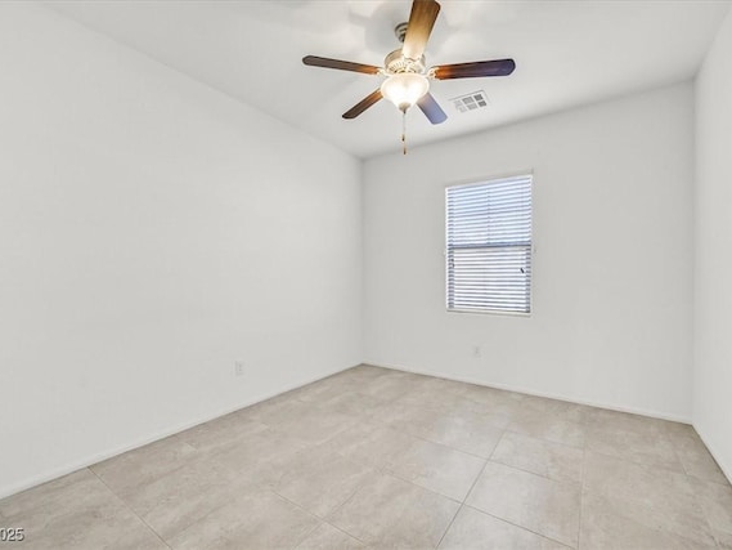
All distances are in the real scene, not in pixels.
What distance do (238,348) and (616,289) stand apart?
11.1ft

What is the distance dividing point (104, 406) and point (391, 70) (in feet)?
9.16

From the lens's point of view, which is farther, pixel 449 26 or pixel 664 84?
pixel 664 84

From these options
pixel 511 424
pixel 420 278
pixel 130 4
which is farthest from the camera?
pixel 420 278

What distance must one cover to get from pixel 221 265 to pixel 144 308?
696mm

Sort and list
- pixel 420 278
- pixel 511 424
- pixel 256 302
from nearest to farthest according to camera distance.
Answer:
1. pixel 511 424
2. pixel 256 302
3. pixel 420 278

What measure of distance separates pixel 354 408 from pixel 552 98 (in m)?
3.22

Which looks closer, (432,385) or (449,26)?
(449,26)

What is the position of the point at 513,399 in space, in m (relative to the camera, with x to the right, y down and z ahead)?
(1.41, 1.19, 3.38)

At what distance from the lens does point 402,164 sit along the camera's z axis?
14.4 feet

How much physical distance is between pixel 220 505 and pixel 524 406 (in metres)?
2.58

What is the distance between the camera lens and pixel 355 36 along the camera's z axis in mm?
2285

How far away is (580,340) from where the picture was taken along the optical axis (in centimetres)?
328

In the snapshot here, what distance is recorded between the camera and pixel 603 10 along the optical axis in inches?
82.2

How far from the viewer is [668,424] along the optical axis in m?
2.83

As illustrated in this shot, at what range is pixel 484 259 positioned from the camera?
3.86 m

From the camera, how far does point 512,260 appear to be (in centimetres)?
367

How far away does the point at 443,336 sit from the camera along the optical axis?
13.4 ft

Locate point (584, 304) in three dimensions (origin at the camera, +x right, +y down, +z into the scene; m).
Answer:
(2.00, 0.27, 3.26)

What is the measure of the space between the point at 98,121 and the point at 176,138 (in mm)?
518

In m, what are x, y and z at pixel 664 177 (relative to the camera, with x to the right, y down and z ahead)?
(2.43, -0.79, 2.90)

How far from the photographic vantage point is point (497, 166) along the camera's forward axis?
12.1 feet

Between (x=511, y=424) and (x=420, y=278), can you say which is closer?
(x=511, y=424)
